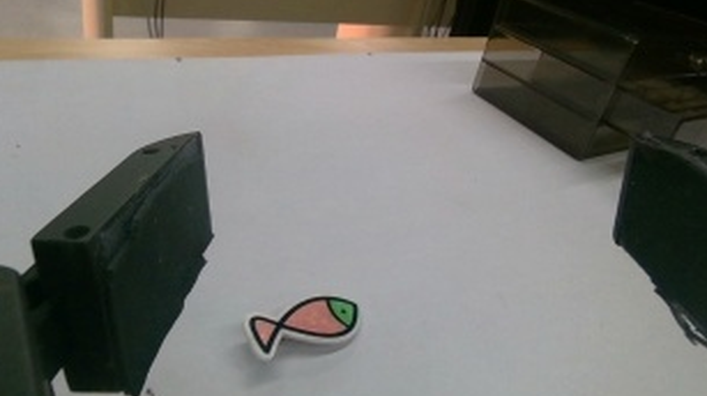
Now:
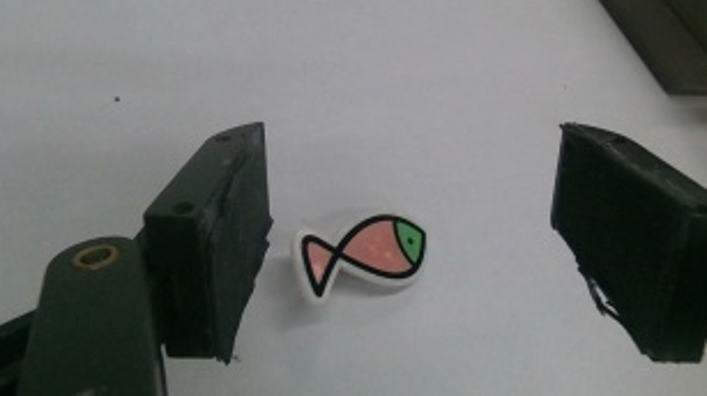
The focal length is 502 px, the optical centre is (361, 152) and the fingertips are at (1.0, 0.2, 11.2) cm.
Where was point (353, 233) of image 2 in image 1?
[292, 311]
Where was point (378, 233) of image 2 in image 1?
[314, 309]
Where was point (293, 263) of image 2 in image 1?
[247, 340]
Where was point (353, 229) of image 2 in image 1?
[292, 308]
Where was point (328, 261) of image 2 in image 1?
[272, 330]
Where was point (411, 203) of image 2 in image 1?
[341, 286]
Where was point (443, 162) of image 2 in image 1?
[368, 254]
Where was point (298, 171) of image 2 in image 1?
[247, 282]
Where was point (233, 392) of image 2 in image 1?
out of view
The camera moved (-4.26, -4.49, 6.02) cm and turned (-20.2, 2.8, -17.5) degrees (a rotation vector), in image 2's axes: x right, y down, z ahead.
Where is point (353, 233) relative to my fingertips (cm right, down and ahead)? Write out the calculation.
Same point in image 1: (292, 311)
Lens distortion: small
With the camera's turn undone = (292, 311) rotated by (20.2, -2.8, 17.5) degrees = (253, 102)
Parallax in y = 102 - 233 = -131 px
Pixels from centre = 102 - 152 = -50 px
Depth = (focal length * move down - pixels from centre * move ahead) / parallax = (502 * (-4.49) - (-50) * 6.02) / (-131) = (-2253.98 - (-301)) / (-131) = -1952.98 / (-131) = 14.9 cm
Right of the camera = (x - centre x) * depth / focal length = (353 - 361) * 14.9 / 502 = -0.2 cm
Down from the camera = (y - centre y) * depth / focal length = (233 - 152) * 14.9 / 502 = 2.4 cm
From the fingertips = (right, down, depth) - fingertips = (-0.2, 2.4, 14.9) - (1.0, 0.2, 11.2) = (-1.2, 2.2, 3.7) cm
Would the fingertips close on that exact spot? no
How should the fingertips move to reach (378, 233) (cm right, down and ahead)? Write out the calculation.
Same point in image 1: (314, 309)
Lens distortion: small
With the camera's turn undone = (314, 309) rotated by (20.2, -2.8, 17.5) degrees = (274, 106)
Parallax in y = 106 - 233 = -127 px
Pixels from centre = 106 - 152 = -46 px
Depth = (focal length * move down - pixels from centre * move ahead) / parallax = (502 * (-4.49) - (-46) * 6.02) / (-127) = (-2253.98 - (-276.92)) / (-127) = -1977.06 / (-127) = 15.6 cm
Right of the camera = (x - centre x) * depth / focal length = (378 - 361) * 15.6 / 502 = 0.5 cm
Down from the camera = (y - centre y) * depth / focal length = (233 - 152) * 15.6 / 502 = 2.5 cm
From the fingertips = (right, down, depth) - fingertips = (0.5, 2.5, 15.6) - (1.0, 0.2, 11.2) = (-0.5, 2.3, 4.4) cm
Would the fingertips close on that exact spot? no
